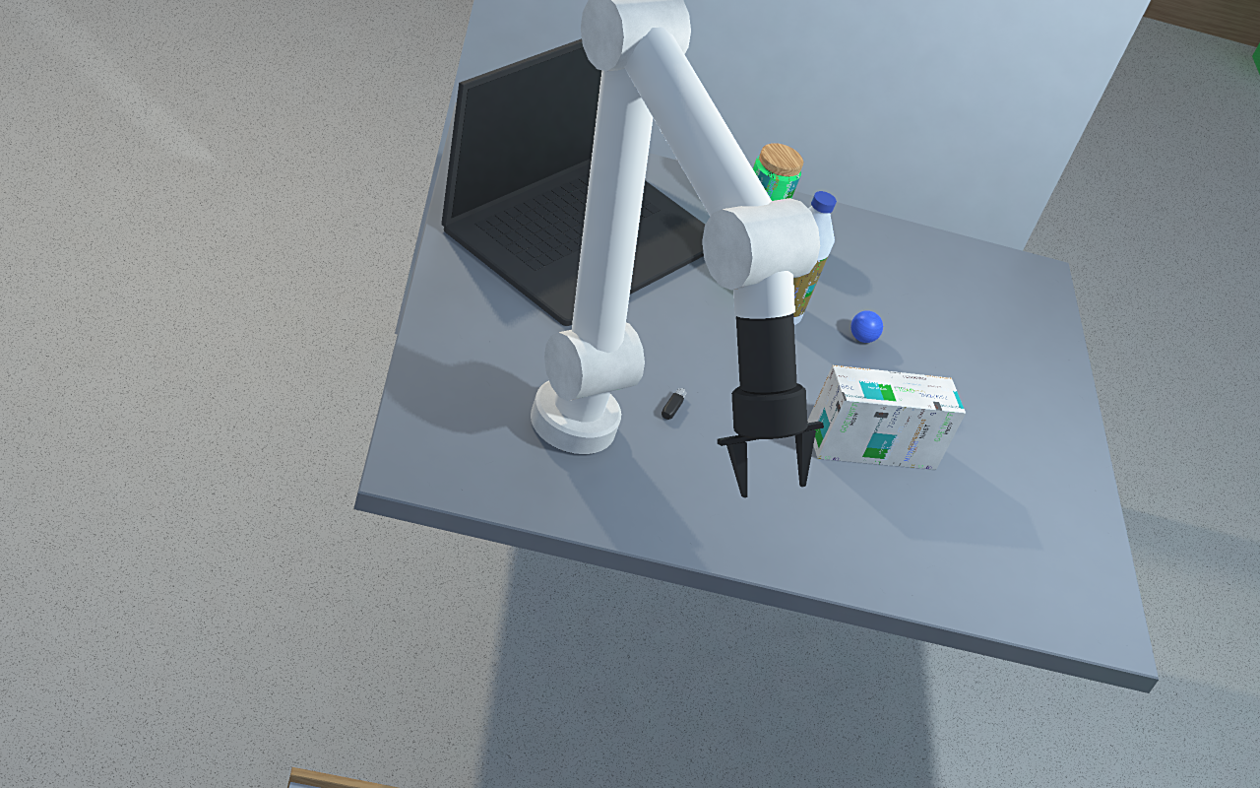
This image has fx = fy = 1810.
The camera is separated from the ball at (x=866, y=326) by 2.42 meters.
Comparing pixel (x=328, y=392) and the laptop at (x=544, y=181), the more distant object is pixel (x=328, y=392).
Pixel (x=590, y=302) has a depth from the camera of 2.04 meters.
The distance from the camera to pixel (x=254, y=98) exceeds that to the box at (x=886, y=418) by 1.40 meters.
